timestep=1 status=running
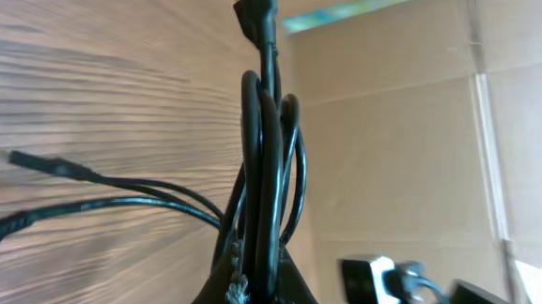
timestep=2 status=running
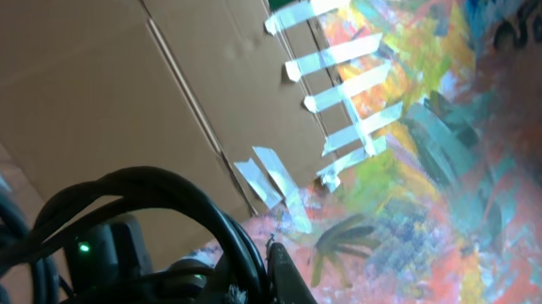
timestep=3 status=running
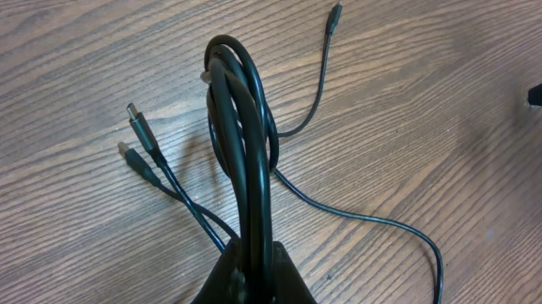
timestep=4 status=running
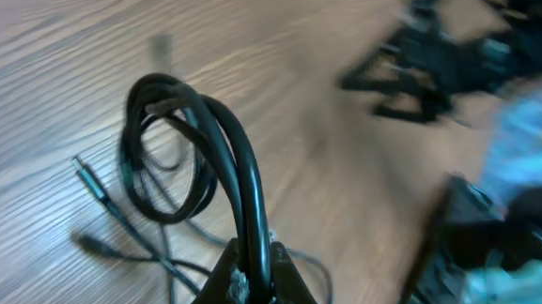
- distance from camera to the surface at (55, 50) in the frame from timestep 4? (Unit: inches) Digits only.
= 11.3
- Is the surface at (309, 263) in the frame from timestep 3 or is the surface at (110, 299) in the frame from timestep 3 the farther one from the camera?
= surface at (309, 263) in the frame from timestep 3
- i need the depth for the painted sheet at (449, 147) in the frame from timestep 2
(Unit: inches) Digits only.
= 43.0
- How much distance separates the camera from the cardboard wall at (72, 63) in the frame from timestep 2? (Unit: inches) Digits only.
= 27.4
